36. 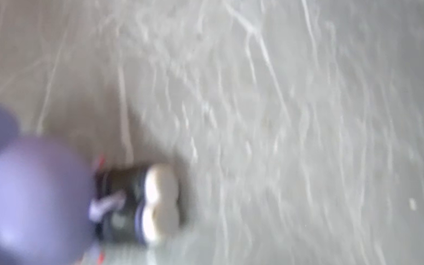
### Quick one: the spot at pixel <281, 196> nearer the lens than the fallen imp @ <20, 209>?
no

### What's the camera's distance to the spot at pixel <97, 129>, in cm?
13.1cm

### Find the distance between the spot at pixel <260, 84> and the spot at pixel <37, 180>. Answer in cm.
6.8cm

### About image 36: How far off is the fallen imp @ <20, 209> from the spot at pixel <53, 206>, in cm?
0.6cm

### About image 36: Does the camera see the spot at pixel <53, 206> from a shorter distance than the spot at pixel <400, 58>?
yes

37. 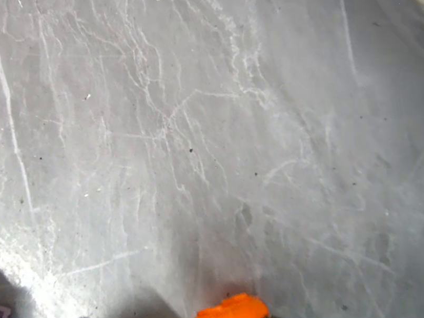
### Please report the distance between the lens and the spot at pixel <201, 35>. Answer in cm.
15.3cm

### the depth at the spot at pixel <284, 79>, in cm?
14.9cm

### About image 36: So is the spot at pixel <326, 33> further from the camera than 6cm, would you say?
yes

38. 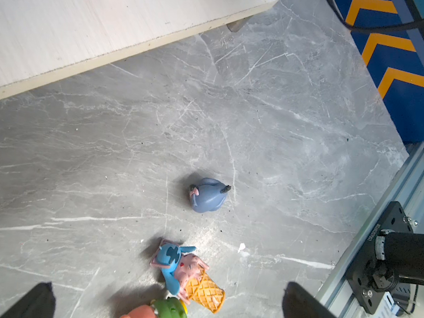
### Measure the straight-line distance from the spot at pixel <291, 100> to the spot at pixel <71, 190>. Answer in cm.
34.3cm

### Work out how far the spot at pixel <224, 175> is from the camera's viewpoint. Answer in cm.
30.7cm

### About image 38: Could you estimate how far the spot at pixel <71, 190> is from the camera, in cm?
20.2cm

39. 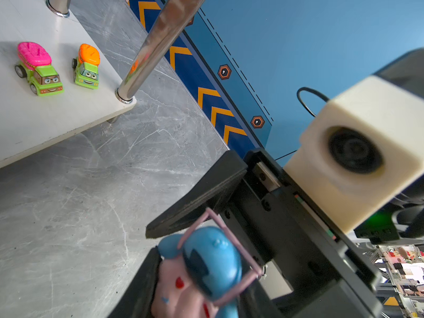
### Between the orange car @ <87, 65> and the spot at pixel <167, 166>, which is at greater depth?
the spot at pixel <167, 166>

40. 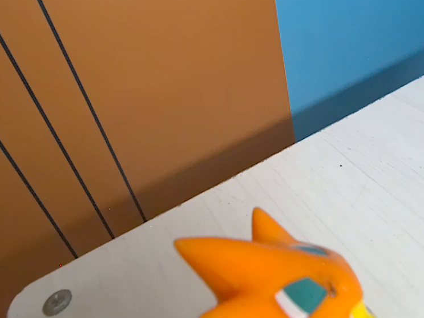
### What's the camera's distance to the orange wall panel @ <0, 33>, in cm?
32.5cm

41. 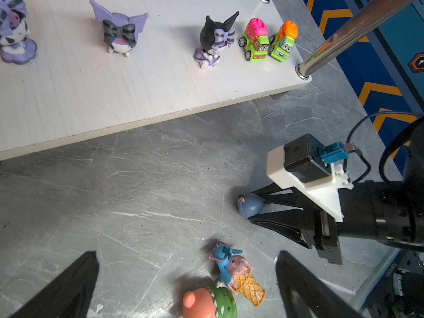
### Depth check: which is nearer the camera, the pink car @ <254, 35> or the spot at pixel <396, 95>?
the pink car @ <254, 35>

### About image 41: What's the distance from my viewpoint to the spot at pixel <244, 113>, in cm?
35.6cm

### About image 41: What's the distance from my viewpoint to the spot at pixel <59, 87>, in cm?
16.1cm

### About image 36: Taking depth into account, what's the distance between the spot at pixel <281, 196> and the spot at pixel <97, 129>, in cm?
6.4cm

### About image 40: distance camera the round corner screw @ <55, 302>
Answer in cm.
19.4cm

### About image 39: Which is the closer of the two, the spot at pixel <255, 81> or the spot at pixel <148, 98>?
the spot at pixel <148, 98>

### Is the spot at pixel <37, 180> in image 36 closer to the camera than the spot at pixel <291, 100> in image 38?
yes

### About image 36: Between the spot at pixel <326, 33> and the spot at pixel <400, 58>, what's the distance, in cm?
2.5cm

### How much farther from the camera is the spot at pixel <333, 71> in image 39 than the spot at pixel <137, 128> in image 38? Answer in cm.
26.2cm

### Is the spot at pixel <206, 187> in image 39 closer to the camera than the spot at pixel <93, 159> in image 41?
yes

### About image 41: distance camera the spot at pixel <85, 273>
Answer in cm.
7.6cm

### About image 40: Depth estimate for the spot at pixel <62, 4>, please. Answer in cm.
32.9cm

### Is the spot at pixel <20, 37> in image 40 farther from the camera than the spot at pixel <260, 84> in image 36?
yes

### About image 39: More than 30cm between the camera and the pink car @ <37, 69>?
no

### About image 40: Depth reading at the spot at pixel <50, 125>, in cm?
37.2cm

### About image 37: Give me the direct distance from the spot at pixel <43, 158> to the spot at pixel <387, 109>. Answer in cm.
14.5cm

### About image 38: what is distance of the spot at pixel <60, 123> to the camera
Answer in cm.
20.6cm

